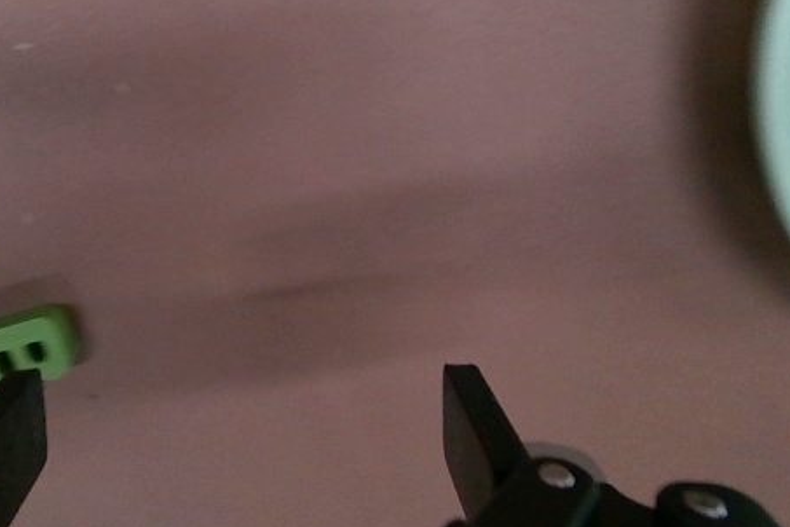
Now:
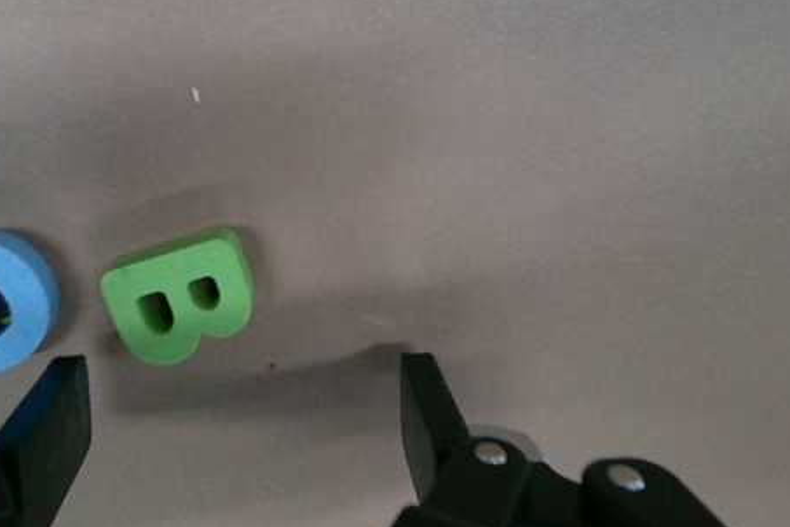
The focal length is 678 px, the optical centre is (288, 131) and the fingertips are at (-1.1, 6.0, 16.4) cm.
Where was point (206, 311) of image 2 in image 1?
[38, 364]
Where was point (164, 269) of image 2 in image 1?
[8, 336]
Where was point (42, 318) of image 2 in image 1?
out of view
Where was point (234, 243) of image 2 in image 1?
[57, 318]
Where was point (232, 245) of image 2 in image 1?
[55, 320]
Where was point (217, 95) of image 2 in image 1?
[45, 215]
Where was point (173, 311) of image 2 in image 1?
[14, 363]
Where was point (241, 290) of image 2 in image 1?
[62, 349]
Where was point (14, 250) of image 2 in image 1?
out of view
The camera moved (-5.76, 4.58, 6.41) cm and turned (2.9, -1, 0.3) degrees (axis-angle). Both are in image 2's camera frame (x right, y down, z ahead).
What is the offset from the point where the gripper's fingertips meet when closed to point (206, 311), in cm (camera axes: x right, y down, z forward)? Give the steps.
Match in image 1: (38, 364)
Lens distortion: small
With the camera's turn undone = (38, 364) rotated by (-2.9, 1, -0.3) degrees = (48, 403)
Shift in x = 48 - 206 = -158 px
Pixels from centre = 48 - 288 = -240 px
Depth = (focal length * move right - pixels from centre * move ahead) / shift = (678 * (-5.76) - (-240) * 6.41) / (-158) = (-3905.28 - (-1538.4)) / (-158) = -2366.88 / (-158) = 15.0 cm
Right of the camera = (x - centre x) * depth / focal length = (206 - 288) * 15.0 / 678 = -1.8 cm
Down from the camera = (y - centre y) * depth / focal length = (311 - 131) * 15.0 / 678 = 4.0 cm
From the fingertips = (right, down, depth) - fingertips = (-1.8, 4.0, 15.0) - (-1.1, 6.0, 16.4) = (-0.7, -2.0, -1.4) cm
Between the fingers? no
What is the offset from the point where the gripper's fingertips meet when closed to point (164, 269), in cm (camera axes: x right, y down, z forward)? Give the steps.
Match in image 1: (8, 336)
Lens distortion: small
With the camera's turn undone = (8, 336) rotated by (-2.9, 1, -0.3) degrees = (18, 374)
Shift in x = 18 - 164 = -146 px
Pixels from centre = 18 - 288 = -270 px
Depth = (focal length * move right - pixels from centre * move ahead) / shift = (678 * (-5.76) - (-270) * 6.41) / (-146) = (-3905.28 - (-1730.7)) / (-146) = -2174.58 / (-146) = 14.9 cm
Right of the camera = (x - centre x) * depth / focal length = (164 - 288) * 14.9 / 678 = -2.7 cm
Down from the camera = (y - centre y) * depth / focal length = (269 - 131) * 14.9 / 678 = 3.0 cm
From the fingertips = (right, down, depth) - fingertips = (-2.7, 3.0, 14.9) - (-1.1, 6.0, 16.4) = (-1.6, -3.0, -1.5) cm
Between the fingers? no
